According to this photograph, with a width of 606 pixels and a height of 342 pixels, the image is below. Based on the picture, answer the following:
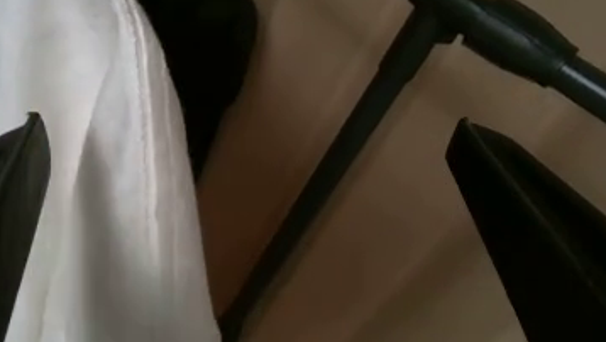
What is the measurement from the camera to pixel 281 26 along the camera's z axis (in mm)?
738

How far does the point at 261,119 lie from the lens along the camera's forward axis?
81.3 cm

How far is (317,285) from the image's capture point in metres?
0.853

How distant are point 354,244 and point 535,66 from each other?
1.663 feet

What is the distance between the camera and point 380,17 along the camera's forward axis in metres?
0.664

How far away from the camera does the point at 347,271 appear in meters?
0.812

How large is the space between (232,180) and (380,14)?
0.364 m

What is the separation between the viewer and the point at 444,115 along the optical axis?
657mm

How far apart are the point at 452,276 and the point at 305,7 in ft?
1.274

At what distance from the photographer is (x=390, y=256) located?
2.503 feet

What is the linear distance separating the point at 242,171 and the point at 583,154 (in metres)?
0.464

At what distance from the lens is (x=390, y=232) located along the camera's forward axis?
29.54 inches

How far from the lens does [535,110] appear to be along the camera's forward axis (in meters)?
0.605

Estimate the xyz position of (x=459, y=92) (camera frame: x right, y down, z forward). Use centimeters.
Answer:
(17.0, -8.7, 63.9)

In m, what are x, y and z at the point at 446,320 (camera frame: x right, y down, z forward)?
(0.181, 0.195, 0.747)

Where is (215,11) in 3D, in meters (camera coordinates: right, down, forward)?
(-0.095, -0.174, 0.585)
